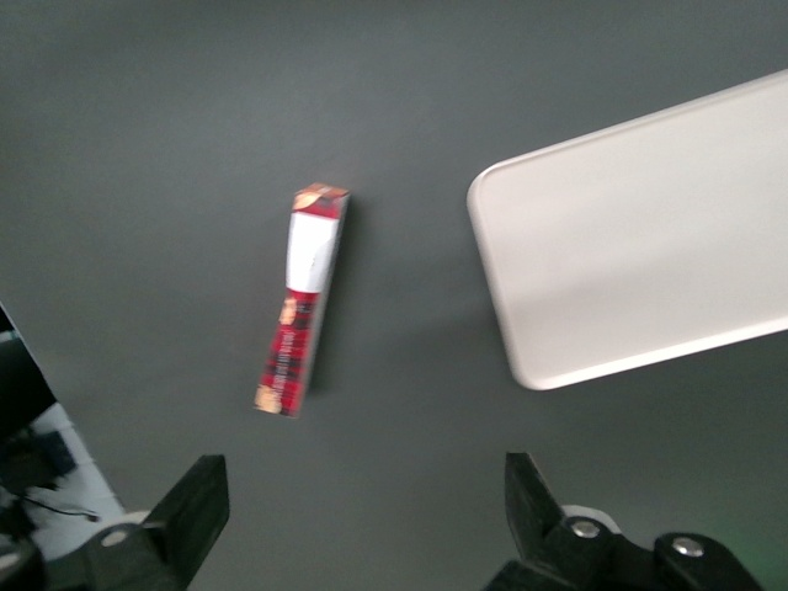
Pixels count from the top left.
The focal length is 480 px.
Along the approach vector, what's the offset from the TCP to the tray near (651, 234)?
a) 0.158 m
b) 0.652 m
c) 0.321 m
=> c
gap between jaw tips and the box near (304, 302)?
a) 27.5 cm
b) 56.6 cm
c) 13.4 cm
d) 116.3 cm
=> a
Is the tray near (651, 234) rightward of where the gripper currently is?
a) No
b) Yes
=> b
